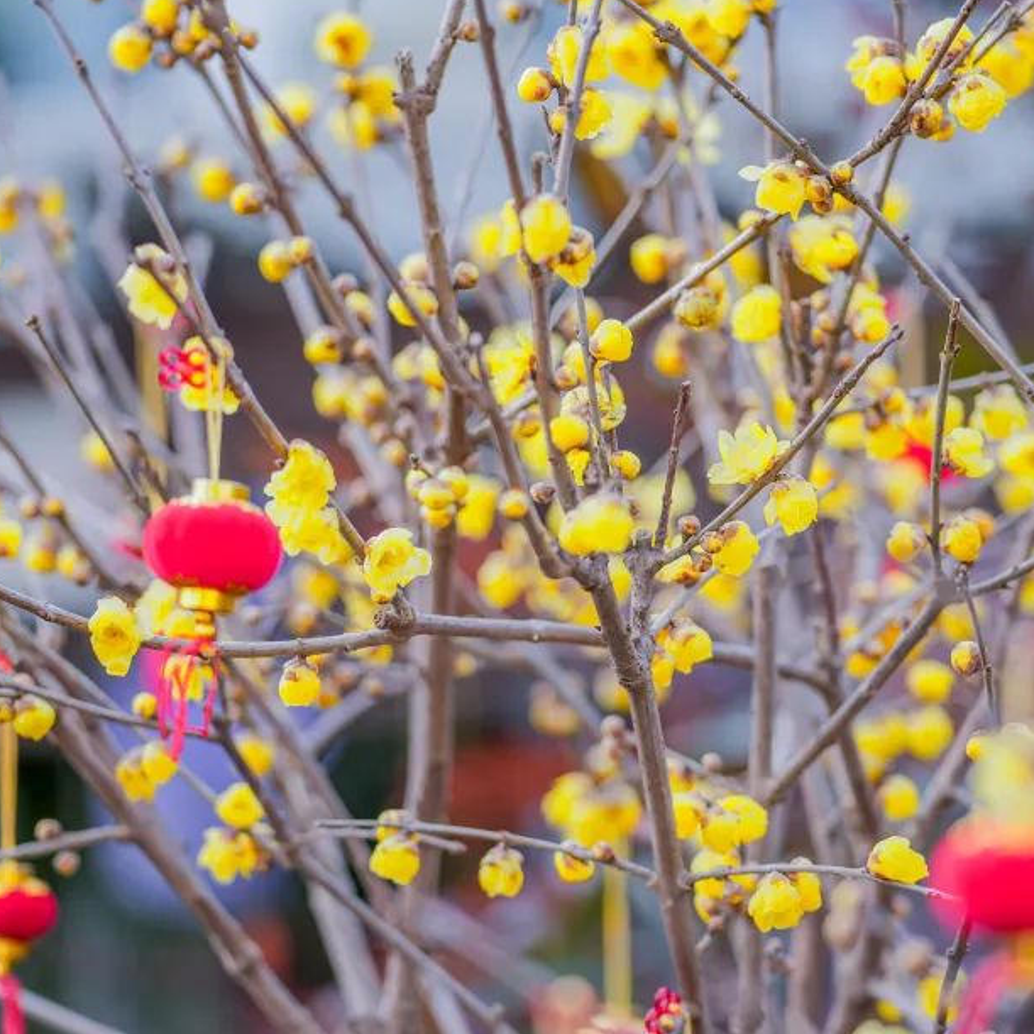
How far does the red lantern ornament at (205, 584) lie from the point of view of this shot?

Relative to the camera, the red lantern ornament at (205, 584) sits at a depth of 30.6 inches.

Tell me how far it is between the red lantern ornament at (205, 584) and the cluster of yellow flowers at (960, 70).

The Euclidean distance from the red lantern ornament at (205, 584) to the cluster of yellow flowers at (960, 70) measures 11.1 inches.

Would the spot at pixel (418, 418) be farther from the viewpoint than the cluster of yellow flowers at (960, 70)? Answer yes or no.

Yes

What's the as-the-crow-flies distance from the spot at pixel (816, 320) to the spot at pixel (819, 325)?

Straight-line distance, the spot at pixel (816, 320) to the spot at pixel (819, 325): 0.9 inches.

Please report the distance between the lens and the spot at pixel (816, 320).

Relative to the camera, the spot at pixel (816, 320) sits at a depth of 36.6 inches.

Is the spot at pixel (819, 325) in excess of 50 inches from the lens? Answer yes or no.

No

